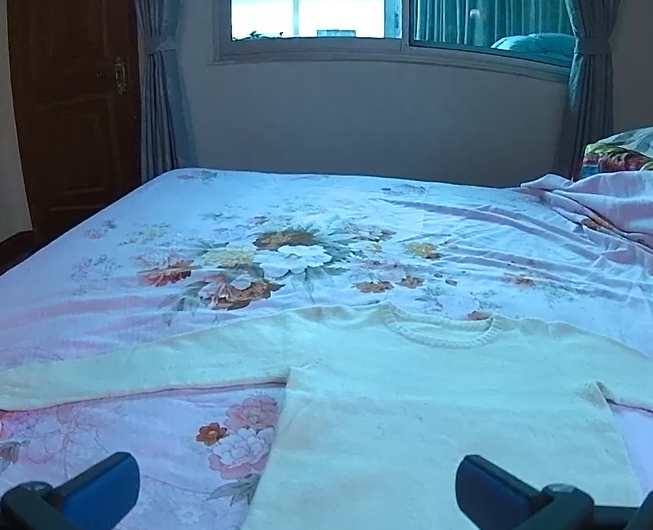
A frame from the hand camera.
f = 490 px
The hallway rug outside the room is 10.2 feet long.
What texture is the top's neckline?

Ribbed knit

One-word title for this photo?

Bedroom

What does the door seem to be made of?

Dark brown wood

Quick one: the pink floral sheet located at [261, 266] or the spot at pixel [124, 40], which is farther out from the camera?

The spot at pixel [124, 40]

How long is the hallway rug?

The hallway rug is 10.2 feet long.

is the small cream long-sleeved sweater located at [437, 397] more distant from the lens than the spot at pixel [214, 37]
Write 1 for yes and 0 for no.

0

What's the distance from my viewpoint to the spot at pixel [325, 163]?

About 2161mm

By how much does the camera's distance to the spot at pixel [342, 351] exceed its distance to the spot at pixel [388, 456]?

About 163mm

